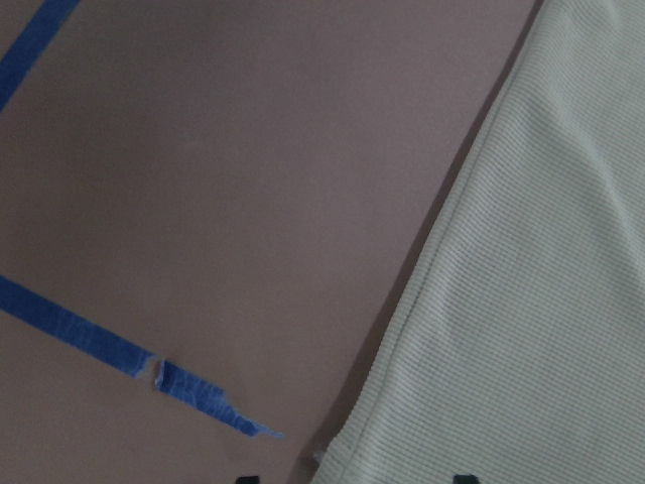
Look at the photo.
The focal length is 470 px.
Looking through the camera, the point at (297, 53) is about 18.3 cm away.
From the point at (73, 92) to the point at (110, 382) it is 10.4 cm.
When the point at (73, 92) and the point at (492, 110) are compared by camera distance, the farther is the point at (492, 110).
Straight-line distance, the point at (297, 53) to the point at (628, 126): 14.7 cm.
Looking through the camera, the point at (266, 419) is about 17.0 cm away.
